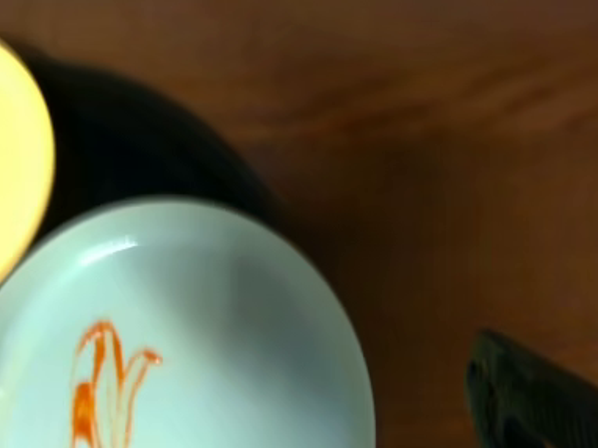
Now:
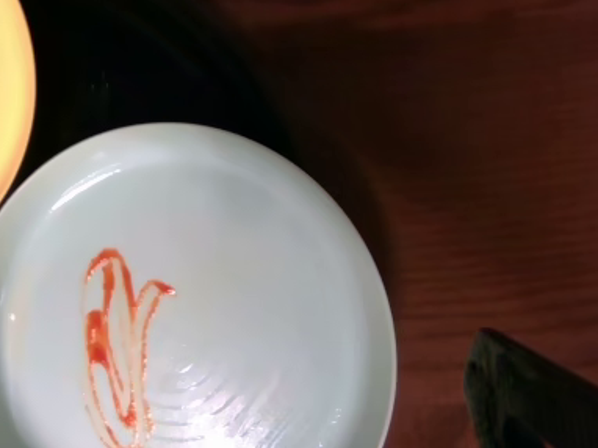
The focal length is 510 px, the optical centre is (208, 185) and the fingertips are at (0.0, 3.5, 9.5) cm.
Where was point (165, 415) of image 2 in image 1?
out of view
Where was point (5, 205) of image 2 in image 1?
[10, 278]
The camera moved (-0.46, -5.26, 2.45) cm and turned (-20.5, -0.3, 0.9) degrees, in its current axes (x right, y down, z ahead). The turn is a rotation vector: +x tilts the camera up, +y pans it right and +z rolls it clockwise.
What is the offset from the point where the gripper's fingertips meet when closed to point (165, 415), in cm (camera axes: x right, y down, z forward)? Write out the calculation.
In image 1: out of view, so can't triangulate
Estimated depth ≈ 22.7 cm
Right of the camera = (x - centre x) · depth / focal length = (165 - 208) · 22.7 / 510 = -1.9 cm
Down from the camera = (y - centre y) · depth / focal length = (415 - 185) · 22.7 / 510 = 10.2 cm
Offset = (right, down, depth) - fingertips = (-1.9, 10.2, 22.7) - (0.0, 3.5, 9.5) = (-1.9, 6.7, 13.2) cm
Between the fingers? no
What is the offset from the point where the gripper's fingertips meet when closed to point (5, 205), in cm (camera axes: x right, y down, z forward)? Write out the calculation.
In image 1: (10, 278)
Lens distortion: small
Without the rotation = (10, 278) rotated by (20.5, 0.3, -0.9) degrees = (13, 97)
Shift in y = 97 - 205 = -108 px
Pixels from centre = 97 - 185 = -88 px
Depth = (focal length · move down - pixels from centre · move ahead) / shift = (510 · (-5.26) - (-88) · 2.45) / (-108) = (-2682.6 - (-215.6)) / (-108) = -2467 / (-108) = 22.8 cm
Right of the camera = (x - centre x) · depth / focal length = (5 - 208) · 22.8 / 510 = -9.1 cm
Down from the camera = (y - centre y) · depth / focal length = (205 - 185) · 22.8 / 510 = 0.9 cm
Offset = (right, down, depth) - fingertips = (-9.1, 0.9, 22.8) - (0.0, 3.5, 9.5) = (-9.1, -2.6, 13.3) cm
Between the fingers? no
